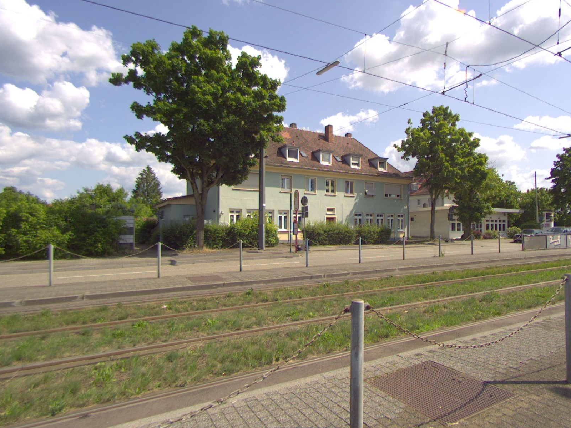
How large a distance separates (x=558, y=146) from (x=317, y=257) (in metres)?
49.9

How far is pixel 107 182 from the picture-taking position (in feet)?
163

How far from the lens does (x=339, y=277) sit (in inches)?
379

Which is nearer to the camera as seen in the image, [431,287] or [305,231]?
[431,287]

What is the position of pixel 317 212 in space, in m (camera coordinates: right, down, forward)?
(2.86, -0.10, 31.20)

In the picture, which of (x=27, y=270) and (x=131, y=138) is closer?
(x=27, y=270)

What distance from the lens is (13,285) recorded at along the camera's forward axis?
964cm

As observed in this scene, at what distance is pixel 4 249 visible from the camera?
16.7 metres

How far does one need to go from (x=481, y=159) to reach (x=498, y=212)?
21.6 m

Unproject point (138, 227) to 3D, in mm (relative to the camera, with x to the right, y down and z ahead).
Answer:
(-13813, 1173, 33955)

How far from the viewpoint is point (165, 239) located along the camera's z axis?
73.1ft

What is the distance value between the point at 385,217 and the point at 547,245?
1613 centimetres

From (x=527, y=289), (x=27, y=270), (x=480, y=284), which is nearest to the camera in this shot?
(x=527, y=289)

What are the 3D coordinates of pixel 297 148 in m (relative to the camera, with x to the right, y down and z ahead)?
(1.11, -5.78, 32.16)

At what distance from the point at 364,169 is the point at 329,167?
4.53 metres

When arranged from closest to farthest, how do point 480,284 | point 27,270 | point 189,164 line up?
point 480,284 < point 27,270 < point 189,164

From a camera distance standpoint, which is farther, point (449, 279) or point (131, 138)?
point (131, 138)

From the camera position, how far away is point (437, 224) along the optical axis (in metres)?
43.1

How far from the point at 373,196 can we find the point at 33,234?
2686 cm

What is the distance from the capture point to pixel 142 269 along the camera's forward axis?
44.0 ft

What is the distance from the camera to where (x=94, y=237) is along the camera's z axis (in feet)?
58.8

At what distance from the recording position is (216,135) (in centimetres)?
1865

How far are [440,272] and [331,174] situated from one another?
21683 mm
